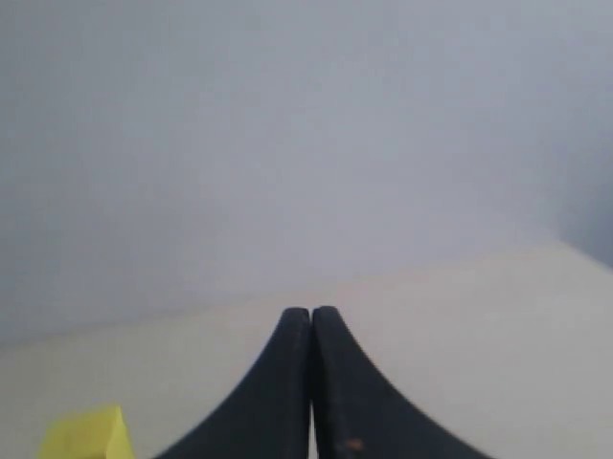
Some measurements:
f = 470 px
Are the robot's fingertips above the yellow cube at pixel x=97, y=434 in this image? yes
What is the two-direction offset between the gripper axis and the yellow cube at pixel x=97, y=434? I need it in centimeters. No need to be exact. left: 17 cm; down: 24 cm
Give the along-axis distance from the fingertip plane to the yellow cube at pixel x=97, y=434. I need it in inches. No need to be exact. about 8 in
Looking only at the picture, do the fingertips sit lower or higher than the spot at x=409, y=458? higher
